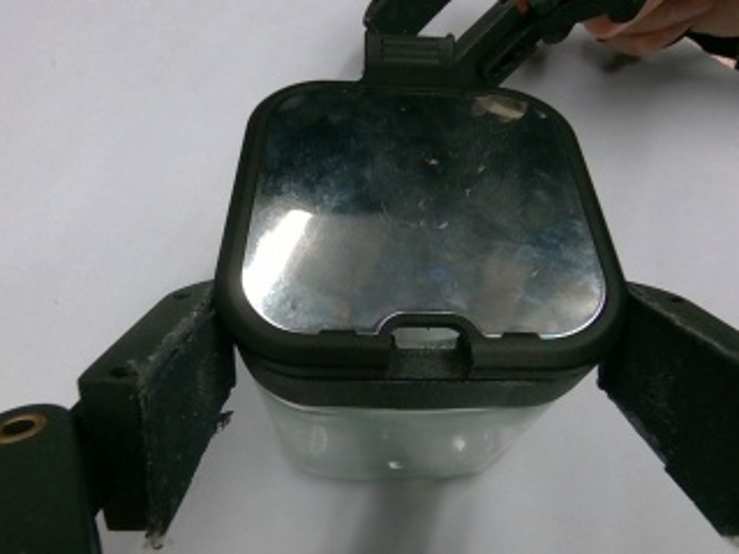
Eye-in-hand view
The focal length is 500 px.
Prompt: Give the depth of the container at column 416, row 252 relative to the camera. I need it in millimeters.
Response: 78 millimeters

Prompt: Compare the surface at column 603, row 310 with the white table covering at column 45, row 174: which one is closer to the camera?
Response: the surface at column 603, row 310

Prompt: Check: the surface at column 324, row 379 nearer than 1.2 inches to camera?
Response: no

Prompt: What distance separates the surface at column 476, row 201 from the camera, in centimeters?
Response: 8.3 centimeters

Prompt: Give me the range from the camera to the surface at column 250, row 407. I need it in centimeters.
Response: 16.4 centimeters

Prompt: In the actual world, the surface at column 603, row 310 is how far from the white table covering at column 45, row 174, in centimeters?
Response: 23.3 centimeters

